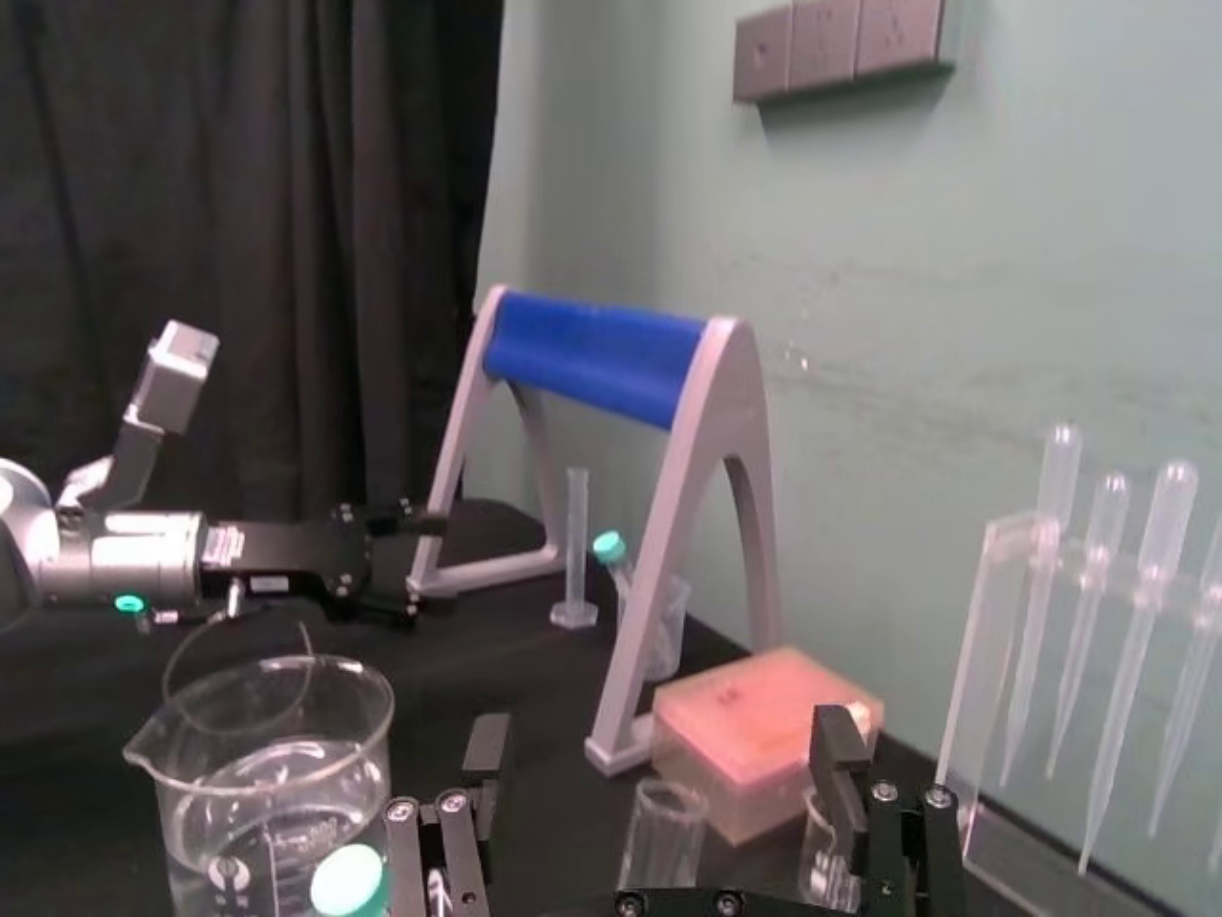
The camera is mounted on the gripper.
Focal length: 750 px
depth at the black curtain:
102.8 centimetres.
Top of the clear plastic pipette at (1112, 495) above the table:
21.6 centimetres.
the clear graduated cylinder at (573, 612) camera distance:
65.1 centimetres.
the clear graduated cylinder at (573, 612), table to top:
13.0 centimetres.
